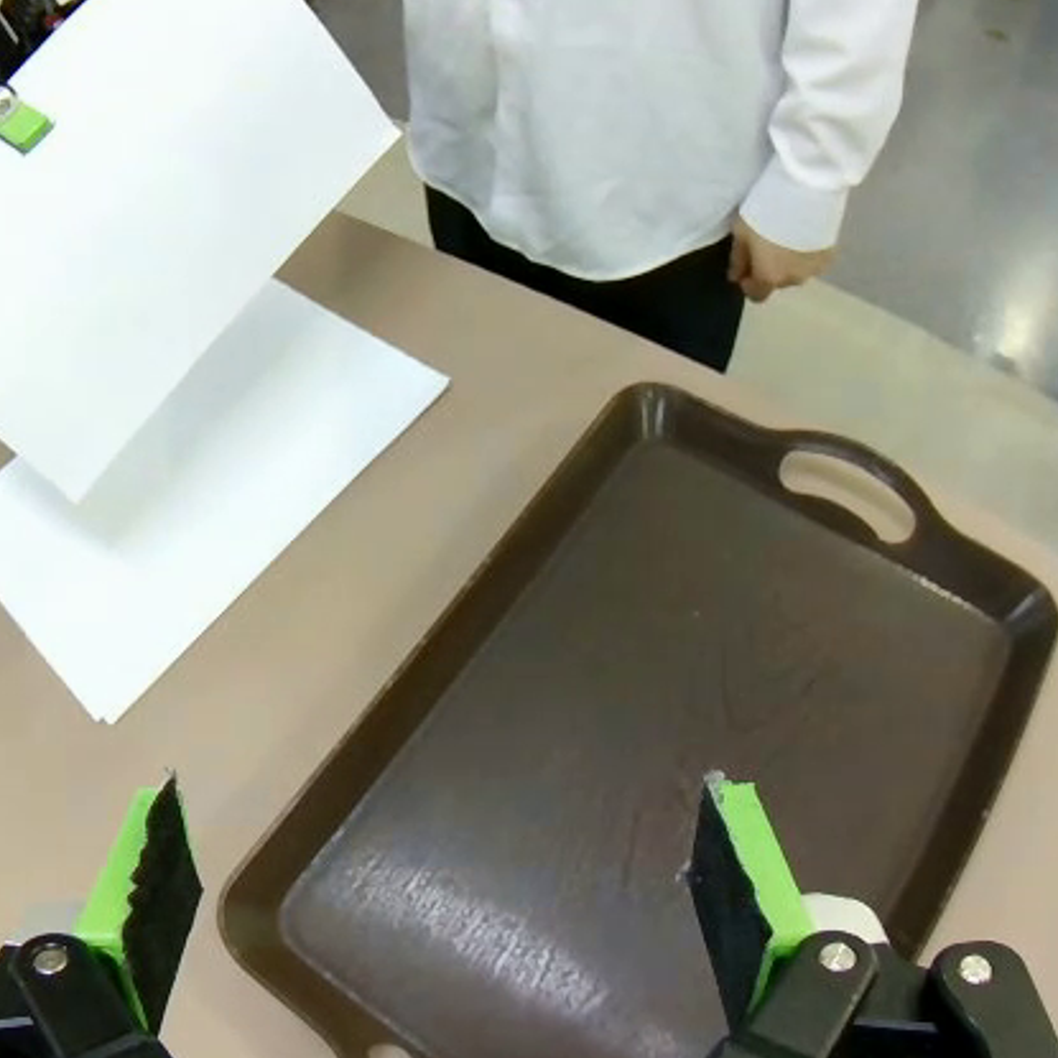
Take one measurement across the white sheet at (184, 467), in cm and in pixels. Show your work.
Real size ≈ 30.6 cm
Opposite edges: (24, 628), (336, 316)
Apparent size = √((336 − 24)² + (628 − 316)²) = 441 px
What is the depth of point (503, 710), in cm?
47.0
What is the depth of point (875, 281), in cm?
160.3
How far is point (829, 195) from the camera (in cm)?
54.0
